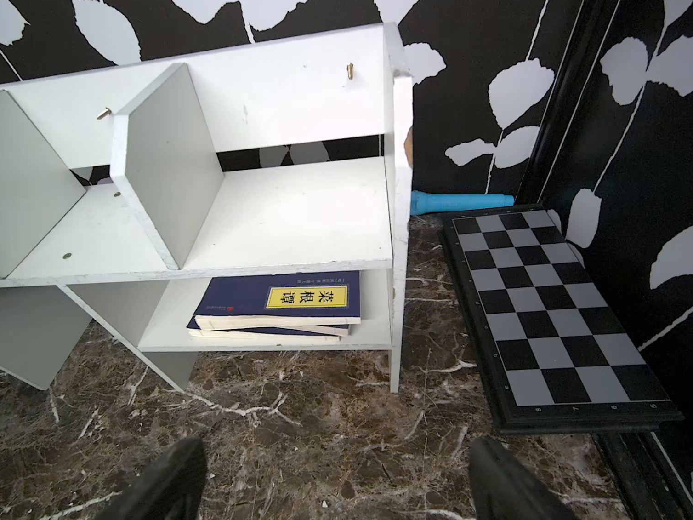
The camera sees the point at column 112, row 378 at a depth of 46.9 cm.
Measured from the camera, the point at column 97, row 338 sits behind the point at column 467, row 475 by 16.9 cm.
The camera is separated from the point at column 654, row 290 by 40.3 cm.
The point at column 634, row 163 lies at roughly 42.4 cm from the camera.
